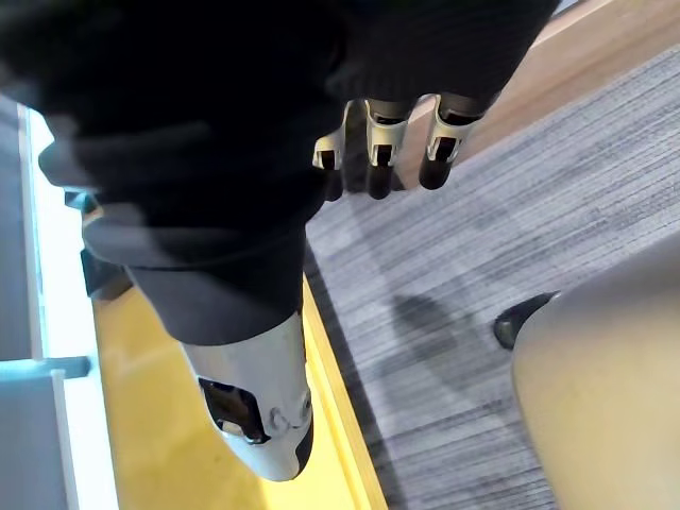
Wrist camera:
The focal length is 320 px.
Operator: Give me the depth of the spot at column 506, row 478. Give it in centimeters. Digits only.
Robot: 50.6
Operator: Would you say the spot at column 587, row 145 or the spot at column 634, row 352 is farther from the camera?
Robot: spot at column 587, row 145
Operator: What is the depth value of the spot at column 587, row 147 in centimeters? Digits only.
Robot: 53.3
